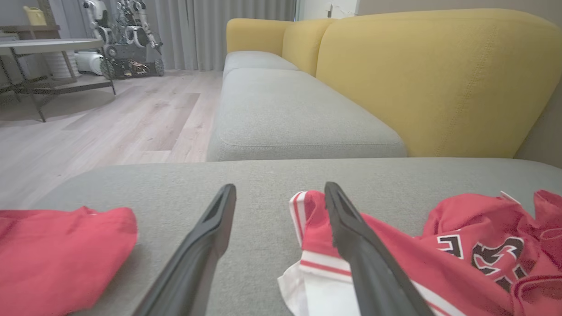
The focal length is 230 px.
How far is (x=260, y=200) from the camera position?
30.0cm

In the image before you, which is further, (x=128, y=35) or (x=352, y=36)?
(x=128, y=35)

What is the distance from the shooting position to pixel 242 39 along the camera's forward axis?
2.572m

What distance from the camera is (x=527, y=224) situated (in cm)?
23.7

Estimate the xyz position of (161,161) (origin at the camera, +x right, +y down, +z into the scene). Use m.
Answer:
(-0.572, 0.019, 1.073)

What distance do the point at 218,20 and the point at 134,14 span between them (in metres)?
1.026

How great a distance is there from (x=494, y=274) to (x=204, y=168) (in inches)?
15.13

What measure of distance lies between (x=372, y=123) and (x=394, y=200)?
0.430 meters

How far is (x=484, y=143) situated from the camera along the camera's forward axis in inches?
23.22

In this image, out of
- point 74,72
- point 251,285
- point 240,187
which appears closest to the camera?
point 251,285

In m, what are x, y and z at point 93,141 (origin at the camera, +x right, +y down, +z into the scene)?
(-1.035, -0.091, 1.209)

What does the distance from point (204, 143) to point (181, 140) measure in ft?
0.449

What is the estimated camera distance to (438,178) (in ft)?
1.235

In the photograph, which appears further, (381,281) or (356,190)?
(356,190)

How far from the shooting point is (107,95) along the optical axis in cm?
199.2

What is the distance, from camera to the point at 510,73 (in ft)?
1.660

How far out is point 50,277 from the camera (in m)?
0.151

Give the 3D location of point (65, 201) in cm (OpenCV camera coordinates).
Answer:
(-29.6, 6.0, 29.1)

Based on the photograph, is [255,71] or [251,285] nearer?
[251,285]

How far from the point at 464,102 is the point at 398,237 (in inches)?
21.08

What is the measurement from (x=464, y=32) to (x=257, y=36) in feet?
7.754

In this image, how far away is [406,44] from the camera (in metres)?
0.714

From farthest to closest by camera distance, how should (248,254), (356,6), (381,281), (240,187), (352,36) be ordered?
1. (356,6)
2. (352,36)
3. (240,187)
4. (248,254)
5. (381,281)
